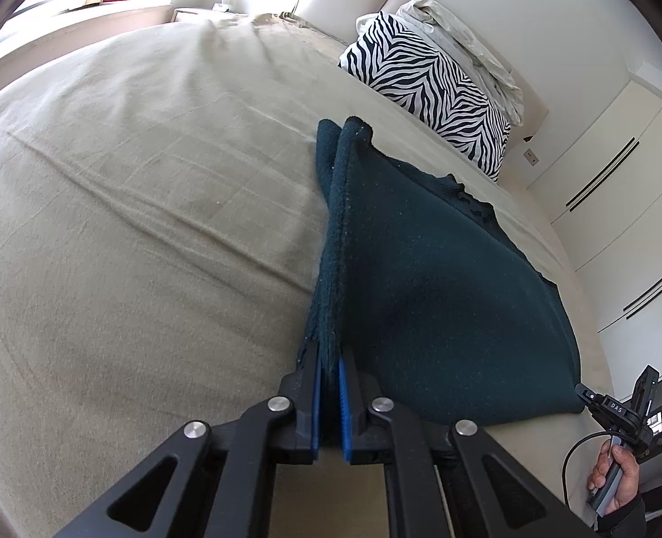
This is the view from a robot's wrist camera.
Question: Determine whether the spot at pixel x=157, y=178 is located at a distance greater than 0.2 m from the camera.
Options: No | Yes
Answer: No

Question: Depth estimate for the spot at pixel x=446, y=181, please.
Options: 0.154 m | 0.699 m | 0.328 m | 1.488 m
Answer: 0.328 m

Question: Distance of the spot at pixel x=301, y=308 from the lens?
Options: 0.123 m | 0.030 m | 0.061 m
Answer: 0.123 m

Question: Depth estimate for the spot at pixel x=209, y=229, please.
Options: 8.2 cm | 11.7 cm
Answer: 11.7 cm

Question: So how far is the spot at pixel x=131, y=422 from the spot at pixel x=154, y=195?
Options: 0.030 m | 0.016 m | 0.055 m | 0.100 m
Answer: 0.100 m

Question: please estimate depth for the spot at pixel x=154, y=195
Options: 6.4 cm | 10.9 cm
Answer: 10.9 cm

